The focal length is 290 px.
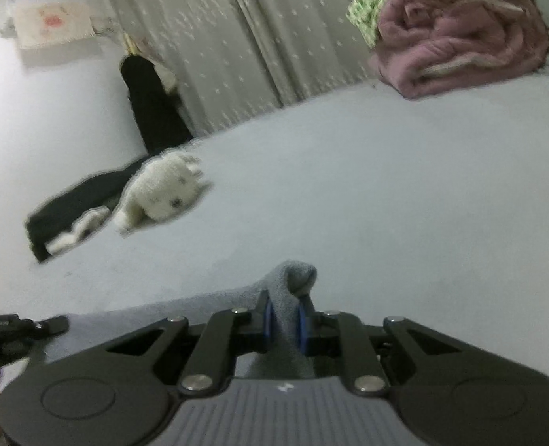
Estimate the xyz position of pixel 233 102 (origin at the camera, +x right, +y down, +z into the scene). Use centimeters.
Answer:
(-33.5, -97.9, 224.2)

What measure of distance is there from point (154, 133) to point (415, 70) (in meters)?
2.200

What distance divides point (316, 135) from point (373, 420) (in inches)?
24.49

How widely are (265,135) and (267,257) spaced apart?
0.636 metres

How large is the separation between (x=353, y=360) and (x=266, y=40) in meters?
2.305

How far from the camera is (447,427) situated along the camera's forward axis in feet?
0.123

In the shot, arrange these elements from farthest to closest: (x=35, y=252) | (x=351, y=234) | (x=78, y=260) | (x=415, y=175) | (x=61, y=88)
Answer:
(x=61, y=88) → (x=35, y=252) → (x=78, y=260) → (x=415, y=175) → (x=351, y=234)

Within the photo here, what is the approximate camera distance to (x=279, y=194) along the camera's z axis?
0.413 metres

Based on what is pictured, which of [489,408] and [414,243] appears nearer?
[489,408]

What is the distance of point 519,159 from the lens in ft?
0.752

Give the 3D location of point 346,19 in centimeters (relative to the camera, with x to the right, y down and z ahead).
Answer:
(50.3, -147.8, 170.7)

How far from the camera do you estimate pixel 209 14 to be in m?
1.866

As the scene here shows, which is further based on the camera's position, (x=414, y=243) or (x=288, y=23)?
(x=288, y=23)

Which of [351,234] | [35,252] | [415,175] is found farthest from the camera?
[35,252]

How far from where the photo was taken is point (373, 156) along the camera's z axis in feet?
1.294

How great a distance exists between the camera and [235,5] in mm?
1786

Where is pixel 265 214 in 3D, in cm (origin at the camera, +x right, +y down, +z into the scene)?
(-1.2, -1.1, 37.7)

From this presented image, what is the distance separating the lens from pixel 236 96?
7.249 ft

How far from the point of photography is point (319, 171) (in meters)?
0.426

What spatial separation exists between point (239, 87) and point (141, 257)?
2077mm

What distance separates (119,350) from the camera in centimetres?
6.7

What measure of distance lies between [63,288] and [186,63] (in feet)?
7.347

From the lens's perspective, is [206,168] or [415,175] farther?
[206,168]
